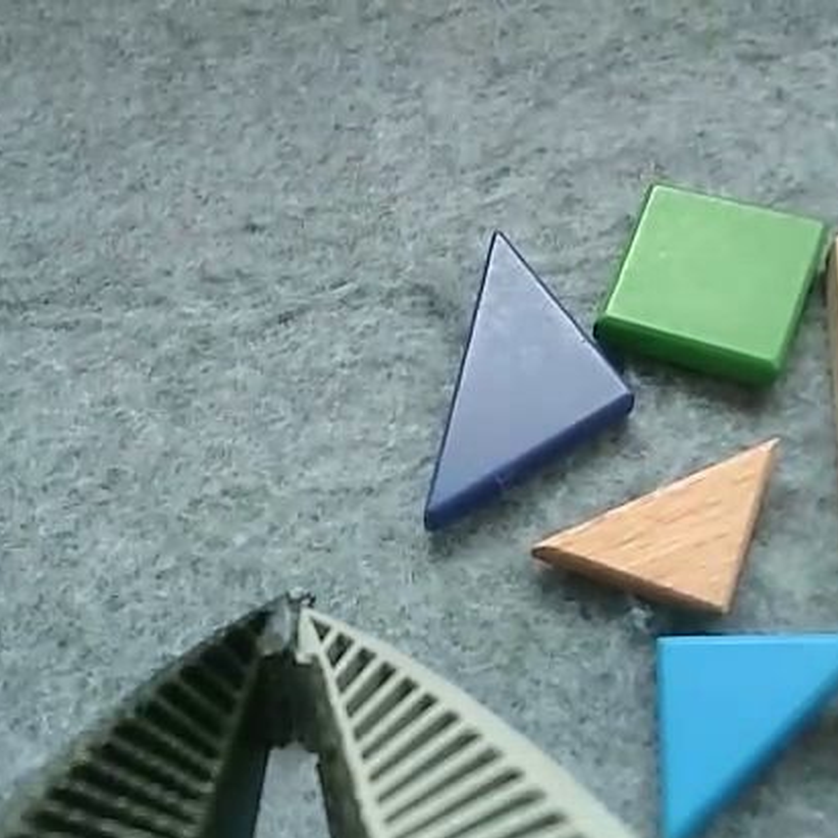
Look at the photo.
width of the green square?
34 mm

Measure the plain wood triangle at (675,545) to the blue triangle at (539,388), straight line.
39 mm

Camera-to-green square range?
176 mm

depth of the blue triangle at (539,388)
175 mm

